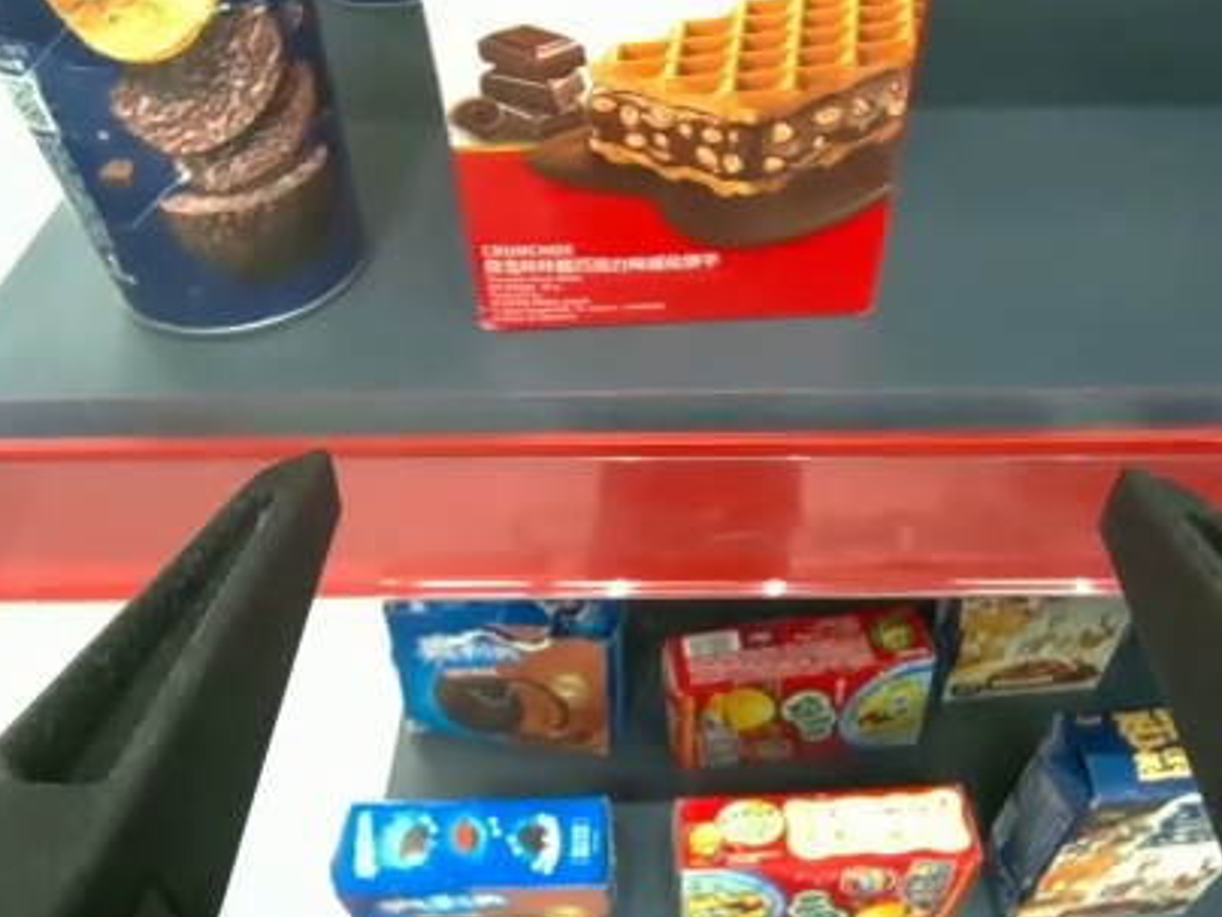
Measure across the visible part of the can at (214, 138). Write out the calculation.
Actual size ~ 6.6 cm
Edge pixels: (54, 172), (336, 113)
Size in pixels = sqrt((336 - 54)**2 + (172 - 113)**2) = 288 px
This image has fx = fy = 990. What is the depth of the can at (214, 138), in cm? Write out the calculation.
Distance = focal length * actual size / size in pixels = 990 * 6.6 / 288 = 22.7 cm
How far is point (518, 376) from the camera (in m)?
0.24
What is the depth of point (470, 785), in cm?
61.6
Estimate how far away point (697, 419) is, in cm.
23.1
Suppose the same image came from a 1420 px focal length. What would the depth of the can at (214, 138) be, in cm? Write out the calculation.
Distance = focal length * actual size / size in pixels = 1420 * 6.6 / 288 = 32.5 cm
